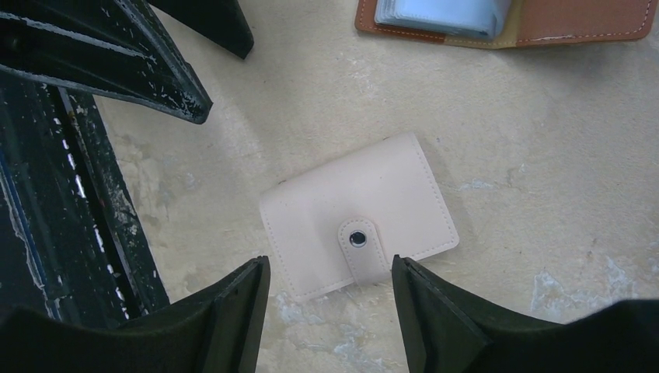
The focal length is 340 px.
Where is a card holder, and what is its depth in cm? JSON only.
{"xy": [357, 213], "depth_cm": 19.6}
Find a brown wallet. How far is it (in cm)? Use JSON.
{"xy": [559, 21], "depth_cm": 17.8}
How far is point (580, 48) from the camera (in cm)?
19.8
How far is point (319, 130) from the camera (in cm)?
22.9
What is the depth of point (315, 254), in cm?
20.0
